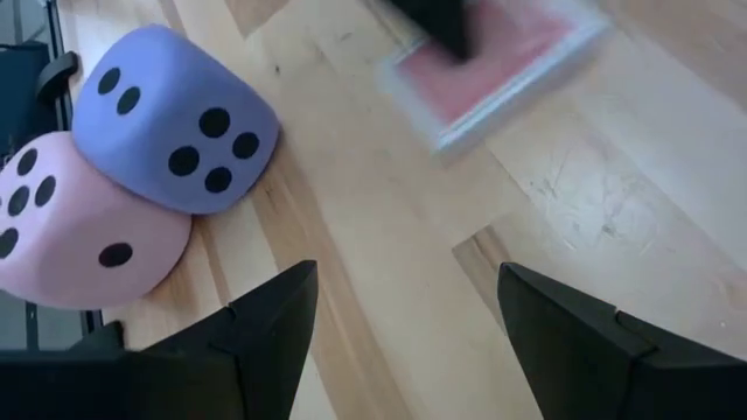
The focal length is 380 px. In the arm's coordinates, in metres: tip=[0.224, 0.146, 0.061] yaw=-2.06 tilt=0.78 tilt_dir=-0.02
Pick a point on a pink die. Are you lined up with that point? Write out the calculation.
Pink die: pixel (91, 243)
Where the gripper would land if lowered vertically: (463, 298)
Offset right in the picture ≈ -0.181 m
Offset up in the picture ≈ 0.029 m
Picture right, in the arm's axes = (cos(yaw), sin(yaw)) = (cos(-2.06), sin(-2.06)) = (-0.470, -0.883)
Picture up, in the arm's axes = (-sin(yaw), cos(yaw)) = (0.883, -0.470)
Move = offset right × picture right + offset up × picture up = -0.181 × (-0.470, -0.883) + 0.029 × (0.883, -0.470) = (0.111, 0.146) m
New position = tip + move = (0.224, 0.146) + (0.111, 0.146) = (0.335, 0.292) m
Length of the move = √(0.111² + 0.146²) = 0.183 m
Lined up (within 0.02 m)? 0.183 ≥ 0.02, so no
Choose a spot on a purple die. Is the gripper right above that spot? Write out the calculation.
Purple die: pixel (177, 127)
Where the gripper would land if lowered vertically: (463, 298)
Offset right in the picture ≈ -0.121 m
Offset up in the picture ≈ 0.081 m
Picture right, in the arm's axes = (cos(yaw), sin(yaw)) = (cos(-2.06), sin(-2.06)) = (-0.470, -0.883)
Picture up, in the arm's axes = (-sin(yaw), cos(yaw)) = (0.883, -0.470)
Move = offset right × picture right + offset up × picture up = -0.121 × (-0.470, -0.883) + 0.081 × (0.883, -0.470) = (0.128, 0.069) m
New position = tip + move = (0.224, 0.146) + (0.128, 0.069) = (0.352, 0.215) m
Length of the move = √(0.128² + 0.069²) = 0.145 m
Lined up (within 0.02 m)? 0.145 ≥ 0.02, so no
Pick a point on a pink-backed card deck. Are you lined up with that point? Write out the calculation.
Pink-backed card deck: pixel (458, 98)
Where the gripper would land if lowered vertically: (463, 298)
Offset right in the picture ≈ 0.004 m
Offset up in the picture ≈ 0.107 m
Picture right, in the arm's axes = (cos(yaw), sin(yaw)) = (cos(-2.06), sin(-2.06)) = (-0.470, -0.883)
Picture up, in the arm's axes = (-sin(yaw), cos(yaw)) = (0.883, -0.470)
Move = offset right × picture right + offset up × picture up = 0.004 × (-0.470, -0.883) + 0.107 × (0.883, -0.470) = (0.093, -0.054) m
New position = tip + move = (0.224, 0.146) + (0.093, -0.054) = (0.317, 0.092) m
Length of the move = √(0.093² + (-0.054)²) = 0.108 m
Lined up (within 0.02 m)? 0.108 ≥ 0.02, so no
